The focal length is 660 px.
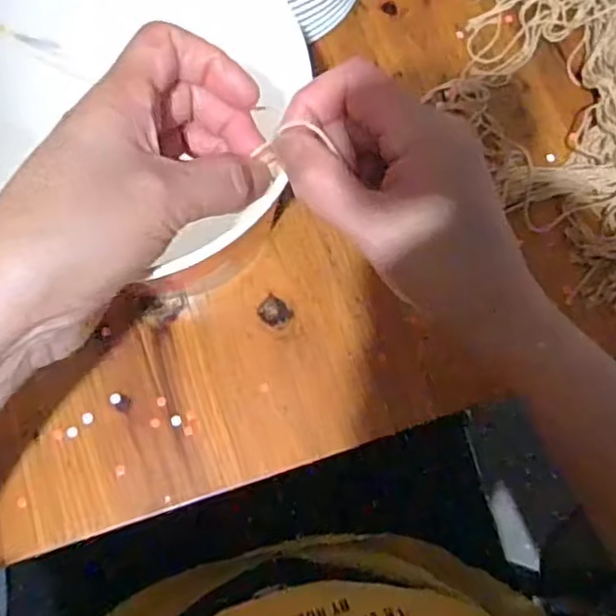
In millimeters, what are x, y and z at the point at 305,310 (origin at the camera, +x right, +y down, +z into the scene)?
(-2, 0, 395)

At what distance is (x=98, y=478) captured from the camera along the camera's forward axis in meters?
0.38

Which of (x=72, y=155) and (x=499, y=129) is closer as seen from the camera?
(x=72, y=155)

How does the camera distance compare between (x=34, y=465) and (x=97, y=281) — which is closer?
(x=97, y=281)

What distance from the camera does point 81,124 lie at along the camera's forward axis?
0.21 metres

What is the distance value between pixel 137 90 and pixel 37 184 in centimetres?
4.9

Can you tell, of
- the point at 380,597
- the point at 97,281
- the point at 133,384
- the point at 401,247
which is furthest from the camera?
the point at 133,384

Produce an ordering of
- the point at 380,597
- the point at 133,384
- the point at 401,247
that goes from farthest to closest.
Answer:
the point at 133,384
the point at 380,597
the point at 401,247

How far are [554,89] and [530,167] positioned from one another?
0.220 feet

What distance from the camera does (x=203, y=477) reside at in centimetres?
37.6

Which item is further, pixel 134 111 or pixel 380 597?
pixel 380 597

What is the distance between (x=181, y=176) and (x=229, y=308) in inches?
7.10

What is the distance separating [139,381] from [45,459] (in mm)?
64

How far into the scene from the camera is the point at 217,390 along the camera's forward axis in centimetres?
38.6

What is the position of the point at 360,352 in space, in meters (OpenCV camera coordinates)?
(0.031, 0.025, 0.388)

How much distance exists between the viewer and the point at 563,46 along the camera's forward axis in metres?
0.43

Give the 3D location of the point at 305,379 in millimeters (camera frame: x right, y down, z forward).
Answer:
(-2, 40, 387)

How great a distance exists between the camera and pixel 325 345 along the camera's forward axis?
39.0 cm

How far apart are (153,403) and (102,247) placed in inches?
7.75

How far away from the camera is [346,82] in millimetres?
244

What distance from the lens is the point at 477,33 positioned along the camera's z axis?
433 millimetres

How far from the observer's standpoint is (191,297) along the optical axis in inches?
15.55

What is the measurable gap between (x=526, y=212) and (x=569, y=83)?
0.10 meters
